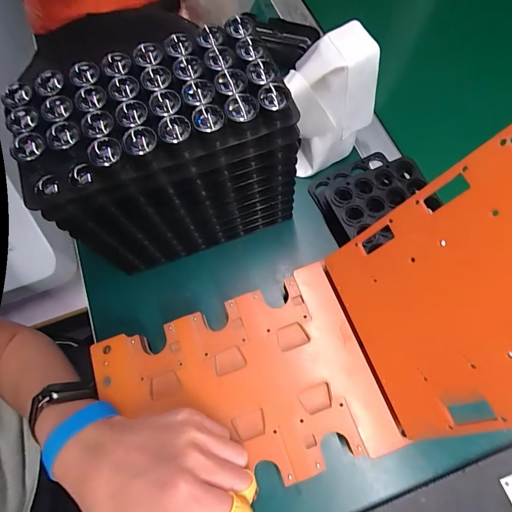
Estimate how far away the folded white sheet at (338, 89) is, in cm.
35.1
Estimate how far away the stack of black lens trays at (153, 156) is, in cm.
30.2
